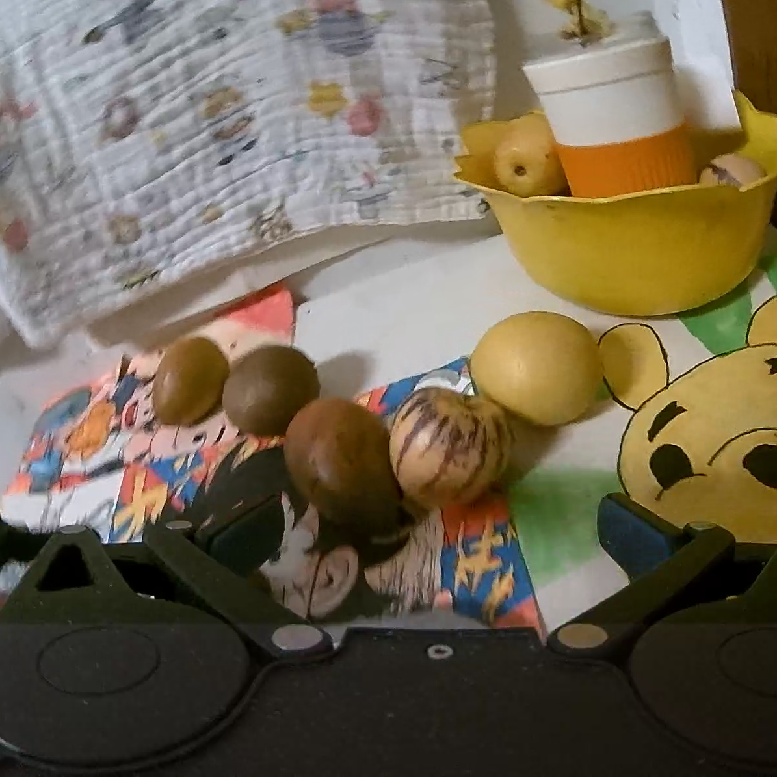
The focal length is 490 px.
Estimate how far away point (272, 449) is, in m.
0.283
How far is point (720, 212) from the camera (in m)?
0.186
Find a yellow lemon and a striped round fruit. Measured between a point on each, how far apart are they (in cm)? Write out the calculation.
Yellow lemon: at (538, 364), depth ~ 20.5 cm
Striped round fruit: at (451, 441), depth ~ 18.7 cm
Difference across the image ~ 4.8 cm
Depth difference = 20.5 - 18.7 = 1.8 cm
Straight-line distance = sqrt(difference across the image**2 + depth difference**2) = sqrt(4.8**2 + 1.8**2) = 5.1 cm
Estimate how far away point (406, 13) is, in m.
0.247
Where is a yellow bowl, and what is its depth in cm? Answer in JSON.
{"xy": [668, 250], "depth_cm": 20.6}
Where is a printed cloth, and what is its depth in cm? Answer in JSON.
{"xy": [136, 112], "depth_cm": 26.5}
